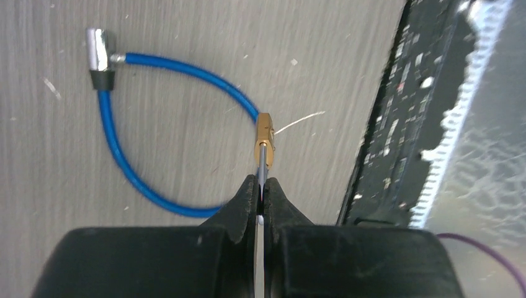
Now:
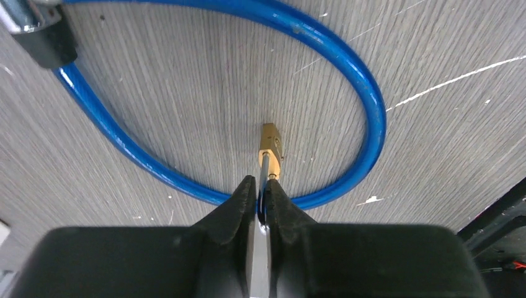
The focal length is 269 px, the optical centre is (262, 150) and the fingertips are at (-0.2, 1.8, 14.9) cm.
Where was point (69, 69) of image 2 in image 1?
[106, 94]
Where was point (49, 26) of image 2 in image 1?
[110, 71]
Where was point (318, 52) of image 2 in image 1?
[236, 100]
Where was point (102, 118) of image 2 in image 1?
[110, 127]
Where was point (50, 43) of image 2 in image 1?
[107, 76]
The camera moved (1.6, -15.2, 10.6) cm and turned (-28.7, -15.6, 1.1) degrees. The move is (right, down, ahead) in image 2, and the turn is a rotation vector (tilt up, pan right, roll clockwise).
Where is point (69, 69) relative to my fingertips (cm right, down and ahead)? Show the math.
Same point in image 1: (106, 94)
Lens distortion: small
Without the rotation = (106, 94) rotated by (28.7, 15.6, -1.1) degrees = (165, -56)
Shift in y = -56 - 69 = -125 px
Pixels from centre = -56 - 150 = -206 px
Depth = (focal length * move down - pixels from centre * move ahead) / shift = (269 * (-15.2) - (-206) * 10.6) / (-125) = (-4088.8 - (-2183.6)) / (-125) = -1905.2 / (-125) = 15.2 cm
Right of the camera ~ -11.0 cm
Down from the camera ~ -4.7 cm
From the fingertips = (right, down, depth) - fingertips = (-11.0, -4.7, 15.2) - (-0.2, 1.8, 14.9) = (-10.8, -6.5, 0.3) cm
Would closing now pinch that exact spot? no
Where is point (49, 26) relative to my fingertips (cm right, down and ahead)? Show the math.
Same point in image 1: (110, 71)
Lens distortion: small
Without the rotation = (110, 71) rotated by (28.7, 15.6, -1.1) degrees = (162, -91)
Shift in y = -91 - 26 = -117 px
Pixels from centre = -91 - 150 = -241 px
Depth = (focal length * move down - pixels from centre * move ahead) / shift = (269 * (-15.2) - (-241) * 10.6) / (-117) = (-4088.8 - (-2554.6)) / (-117) = -1534.2 / (-117) = 13.1 cm
Right of the camera ~ -10.5 cm
Down from the camera ~ -6.2 cm
From the fingertips = (right, down, depth) - fingertips = (-10.5, -6.2, 13.1) - (-0.2, 1.8, 14.9) = (-10.3, -8.0, -1.8) cm
Would closing now pinch that exact spot? no
